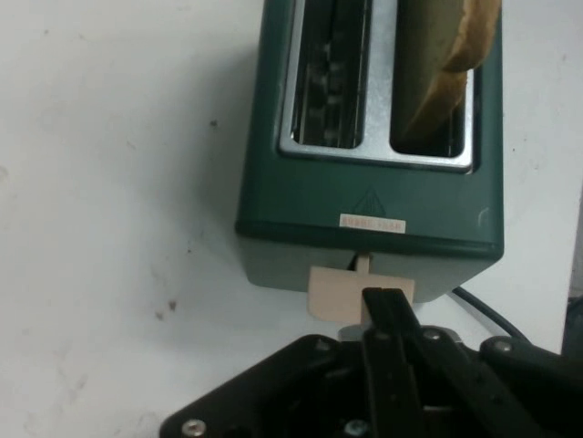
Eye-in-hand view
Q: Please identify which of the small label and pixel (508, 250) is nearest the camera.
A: It looks like the small label is nearer.
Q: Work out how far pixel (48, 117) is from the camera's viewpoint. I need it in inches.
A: 17.3 inches.
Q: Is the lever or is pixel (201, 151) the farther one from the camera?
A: Pixel (201, 151) is more distant.
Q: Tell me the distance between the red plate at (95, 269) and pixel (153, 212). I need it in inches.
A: I don't see the red plate anywhere in the frame.
